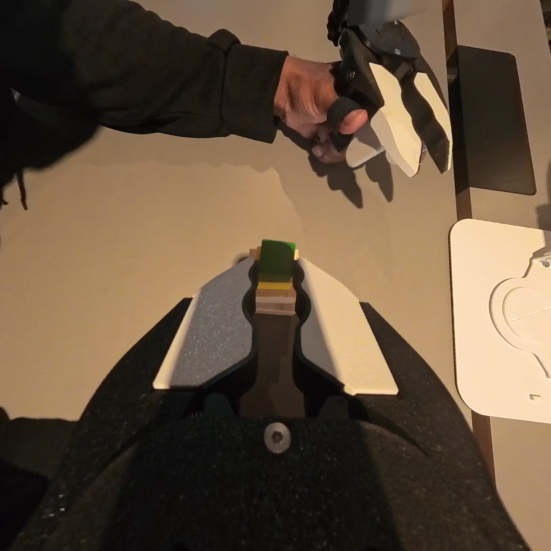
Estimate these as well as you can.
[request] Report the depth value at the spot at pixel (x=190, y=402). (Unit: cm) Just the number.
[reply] 6.0
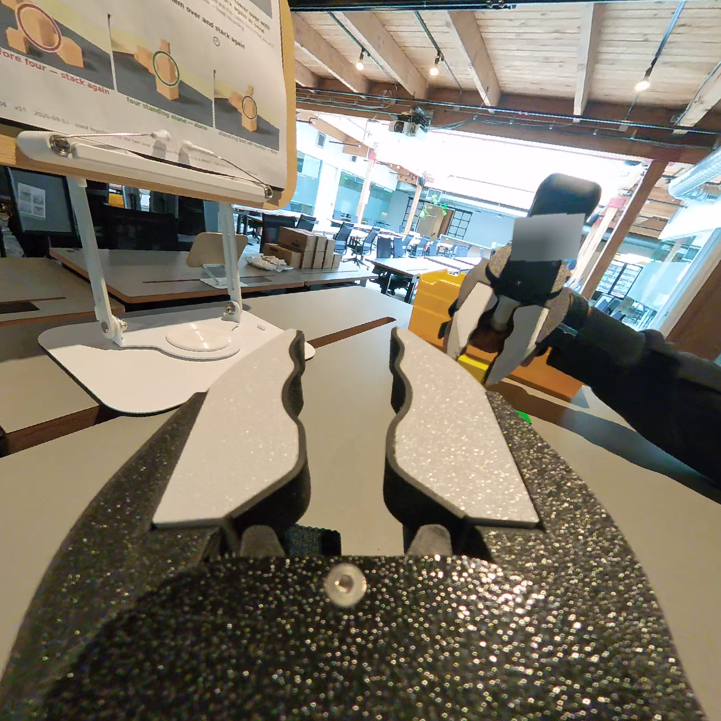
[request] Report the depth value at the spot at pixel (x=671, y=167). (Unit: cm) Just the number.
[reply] 498.1
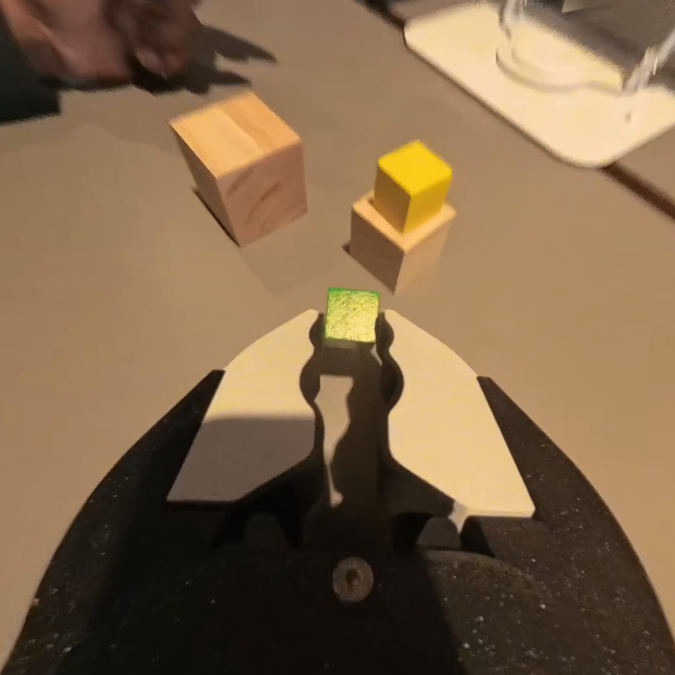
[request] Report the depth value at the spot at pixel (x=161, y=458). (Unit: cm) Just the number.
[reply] 7.1
